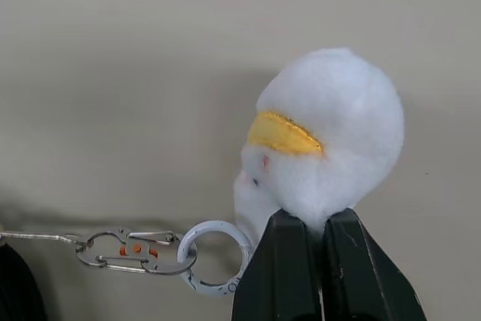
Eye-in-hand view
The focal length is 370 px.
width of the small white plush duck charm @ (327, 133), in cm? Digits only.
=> 3.8
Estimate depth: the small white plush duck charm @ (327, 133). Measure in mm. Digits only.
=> 82
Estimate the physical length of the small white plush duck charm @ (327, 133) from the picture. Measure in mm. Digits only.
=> 54
